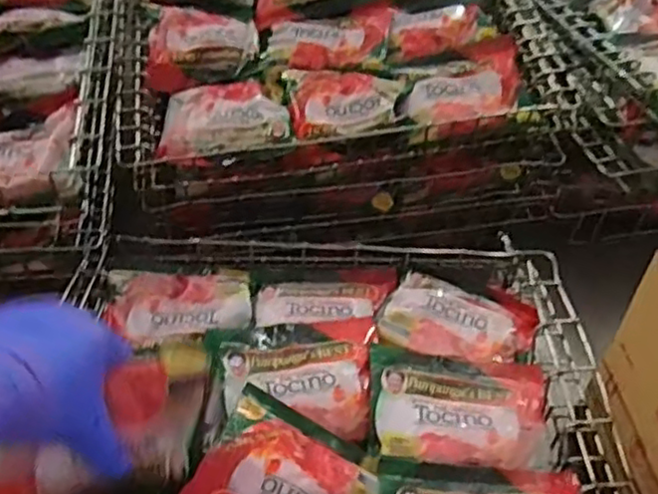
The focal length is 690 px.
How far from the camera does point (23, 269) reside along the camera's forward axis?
665 millimetres

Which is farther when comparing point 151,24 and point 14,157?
point 151,24

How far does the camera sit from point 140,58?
0.76m

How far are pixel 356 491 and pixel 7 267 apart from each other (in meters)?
0.41

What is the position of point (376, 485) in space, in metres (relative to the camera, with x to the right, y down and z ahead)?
(0.036, 0.179, 0.512)

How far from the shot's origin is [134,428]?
43.9 cm

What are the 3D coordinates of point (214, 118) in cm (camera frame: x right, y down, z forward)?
(-12.1, -13.6, 72.9)

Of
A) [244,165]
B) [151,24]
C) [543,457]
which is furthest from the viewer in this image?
[151,24]

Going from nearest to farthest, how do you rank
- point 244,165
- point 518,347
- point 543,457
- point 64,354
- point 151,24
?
point 64,354
point 543,457
point 518,347
point 244,165
point 151,24

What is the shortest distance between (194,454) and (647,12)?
2.336 ft

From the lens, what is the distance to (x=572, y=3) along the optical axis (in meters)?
0.79

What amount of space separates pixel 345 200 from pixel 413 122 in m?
0.12

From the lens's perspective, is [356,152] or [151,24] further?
[151,24]

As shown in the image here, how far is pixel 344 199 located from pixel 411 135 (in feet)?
0.36

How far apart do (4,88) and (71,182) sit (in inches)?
6.82

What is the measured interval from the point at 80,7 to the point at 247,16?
194 millimetres

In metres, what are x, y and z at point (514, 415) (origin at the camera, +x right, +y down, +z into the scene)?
(0.151, 0.138, 0.563)

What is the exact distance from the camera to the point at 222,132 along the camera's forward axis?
0.71 m

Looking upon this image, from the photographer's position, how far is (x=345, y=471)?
1.652 feet

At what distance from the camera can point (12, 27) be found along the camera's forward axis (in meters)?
0.73

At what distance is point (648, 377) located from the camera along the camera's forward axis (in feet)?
1.71

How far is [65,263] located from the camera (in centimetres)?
66.6
